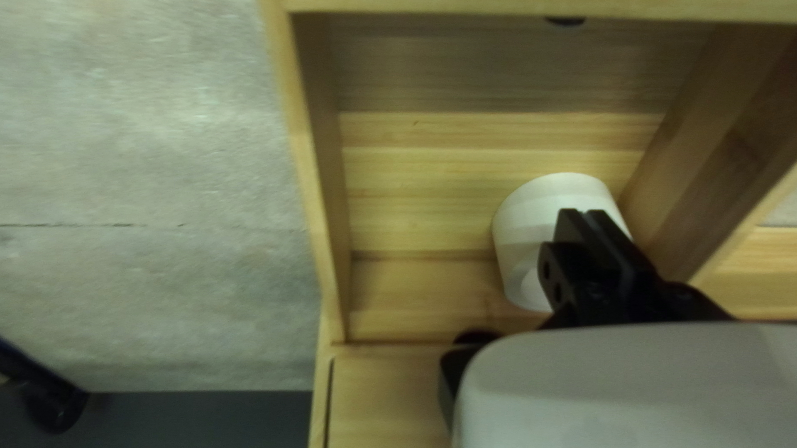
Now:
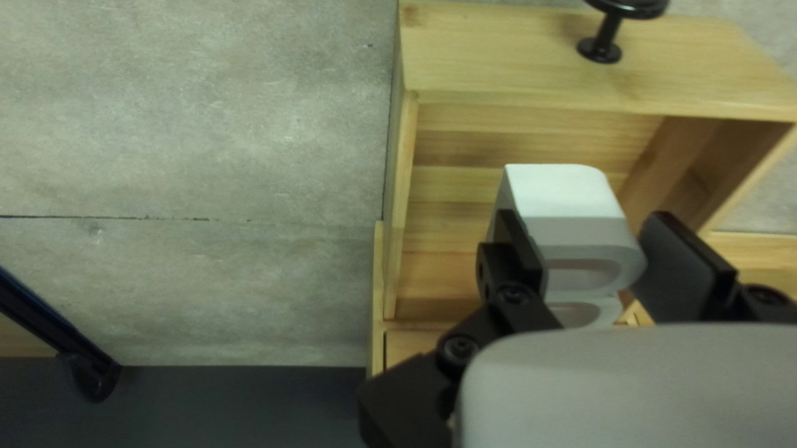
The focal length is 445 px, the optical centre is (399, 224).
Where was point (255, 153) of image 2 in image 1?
[164, 138]
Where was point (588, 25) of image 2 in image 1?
out of view
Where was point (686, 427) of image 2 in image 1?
on the gripper
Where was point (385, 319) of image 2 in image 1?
[333, 343]
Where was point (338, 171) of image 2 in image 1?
[273, 159]
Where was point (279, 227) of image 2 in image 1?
[218, 232]
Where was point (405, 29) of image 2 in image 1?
out of view
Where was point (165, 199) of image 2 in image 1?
[74, 201]
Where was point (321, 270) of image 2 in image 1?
[281, 283]
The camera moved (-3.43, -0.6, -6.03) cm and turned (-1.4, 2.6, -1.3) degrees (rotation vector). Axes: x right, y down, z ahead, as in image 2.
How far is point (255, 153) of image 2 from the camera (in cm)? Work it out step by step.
Same point in image 1: (164, 138)
Lens distortion: small
Without the rotation = (164, 138) rotated by (1.4, -2.6, 1.3) degrees = (138, 119)
Shift in x = 138 - 255 = -117 px
Pixels from centre = 138 - 399 = -261 px
Depth = (focal length × move right - pixels from centre × move ahead) / shift = (445 × (-3.43) - (-261) × (-6.03)) / (-117) = (-1526.35 - 1573.83) / (-117) = -3100.18 / (-117) = 26.5 cm
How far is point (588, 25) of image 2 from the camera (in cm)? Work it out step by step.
Same point in image 1: out of view, so can't triangulate
Estimated depth ≈ 18.8 cm
